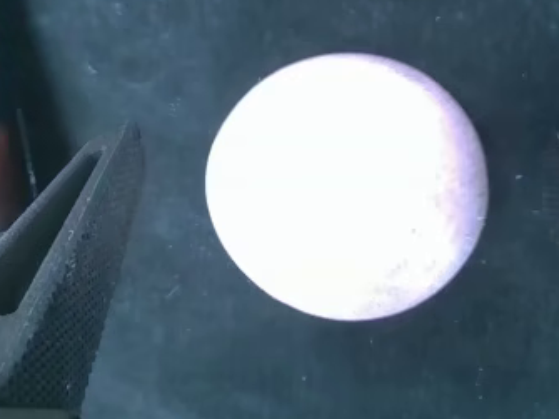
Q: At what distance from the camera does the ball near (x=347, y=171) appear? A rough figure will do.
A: It's about 11 cm away.
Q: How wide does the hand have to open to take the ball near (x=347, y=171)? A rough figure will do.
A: roughly 7 cm
